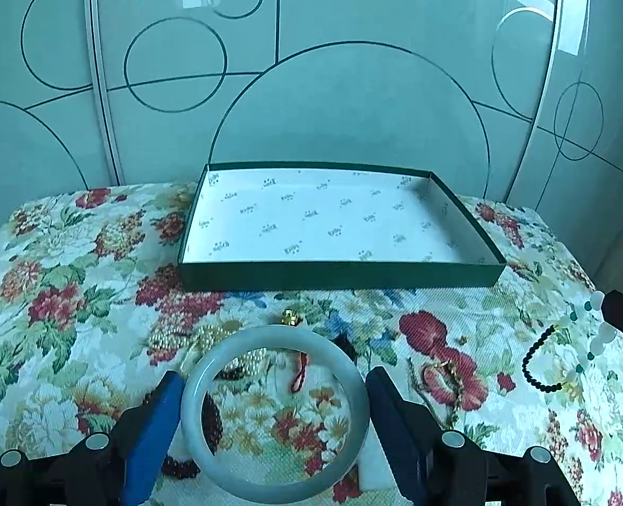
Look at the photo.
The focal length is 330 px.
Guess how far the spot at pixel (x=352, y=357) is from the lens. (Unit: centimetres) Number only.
23.5
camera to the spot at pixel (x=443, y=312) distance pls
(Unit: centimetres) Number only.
29.3
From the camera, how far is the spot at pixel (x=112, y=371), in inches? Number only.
8.0
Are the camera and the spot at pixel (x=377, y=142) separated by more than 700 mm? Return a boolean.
False
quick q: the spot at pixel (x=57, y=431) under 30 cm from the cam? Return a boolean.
True
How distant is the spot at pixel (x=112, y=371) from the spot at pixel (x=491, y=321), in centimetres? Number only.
35.1
